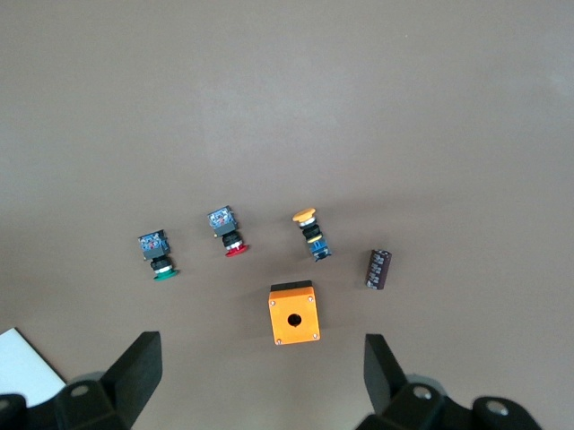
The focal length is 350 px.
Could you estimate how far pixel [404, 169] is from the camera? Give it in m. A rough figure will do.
About 0.56 metres.

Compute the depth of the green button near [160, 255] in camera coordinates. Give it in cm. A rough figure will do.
About 56 centimetres.

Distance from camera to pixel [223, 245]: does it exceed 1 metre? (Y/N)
N.

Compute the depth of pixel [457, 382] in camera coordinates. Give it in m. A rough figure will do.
About 0.63 metres.

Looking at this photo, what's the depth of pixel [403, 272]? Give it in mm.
About 594 millimetres.

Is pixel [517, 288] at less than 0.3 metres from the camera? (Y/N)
N.

